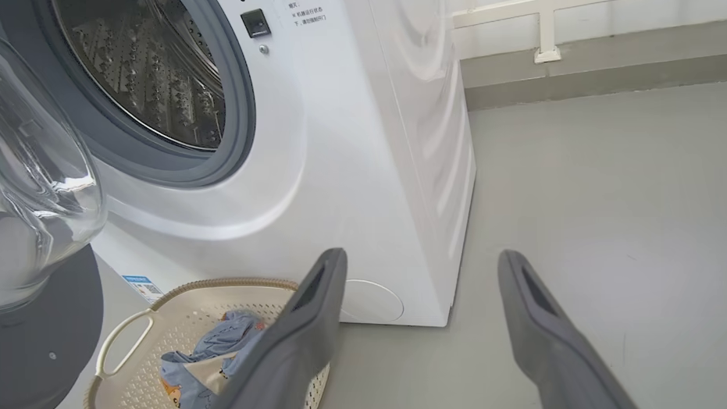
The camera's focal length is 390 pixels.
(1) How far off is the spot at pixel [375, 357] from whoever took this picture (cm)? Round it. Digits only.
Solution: 57
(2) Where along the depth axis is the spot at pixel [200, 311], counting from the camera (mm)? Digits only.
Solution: 651
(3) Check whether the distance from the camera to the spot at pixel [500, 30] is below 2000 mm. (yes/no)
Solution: Yes
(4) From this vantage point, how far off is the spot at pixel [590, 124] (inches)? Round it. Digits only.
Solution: 33
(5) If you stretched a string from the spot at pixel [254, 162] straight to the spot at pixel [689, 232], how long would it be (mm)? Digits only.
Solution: 638
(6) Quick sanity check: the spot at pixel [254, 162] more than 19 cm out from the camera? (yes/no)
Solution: Yes
